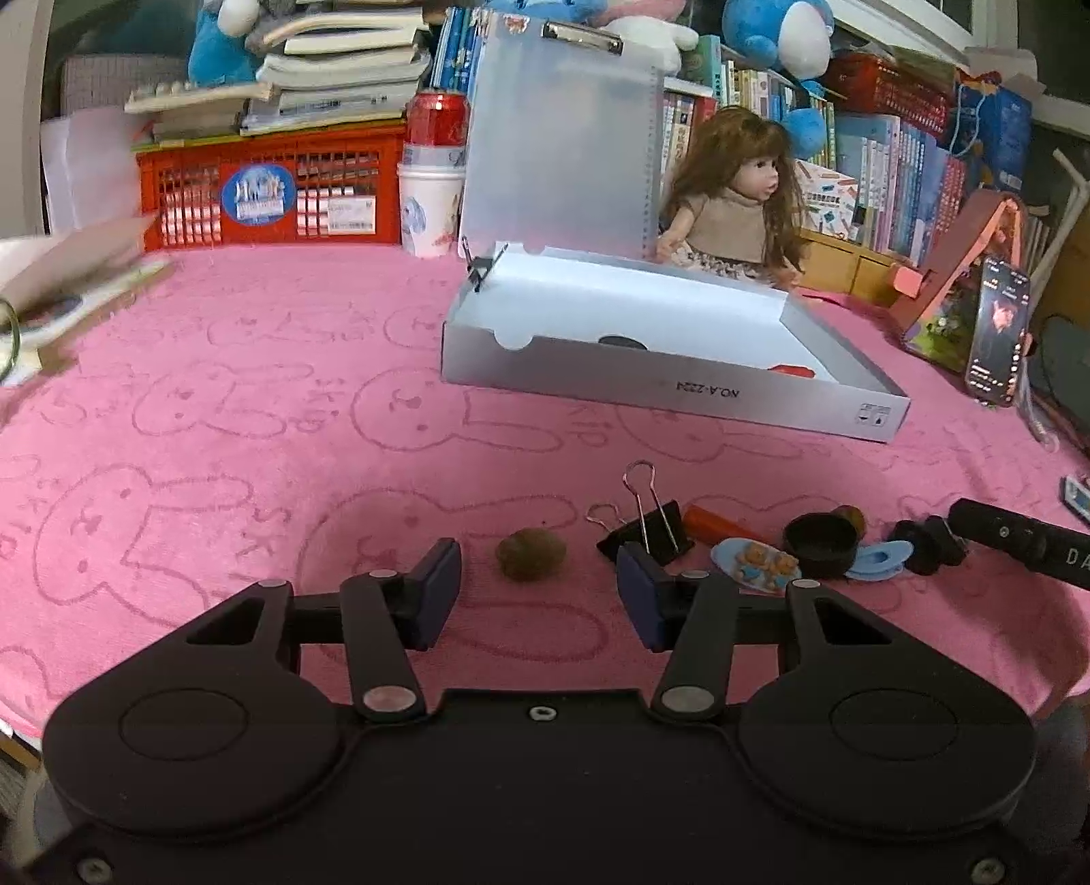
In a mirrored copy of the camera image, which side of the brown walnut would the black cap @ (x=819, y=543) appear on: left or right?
Left
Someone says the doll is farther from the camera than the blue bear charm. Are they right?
Yes
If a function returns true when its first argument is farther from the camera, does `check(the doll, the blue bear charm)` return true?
Yes
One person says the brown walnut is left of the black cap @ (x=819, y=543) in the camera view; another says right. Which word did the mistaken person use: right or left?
Right
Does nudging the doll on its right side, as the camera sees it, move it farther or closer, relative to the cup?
Closer
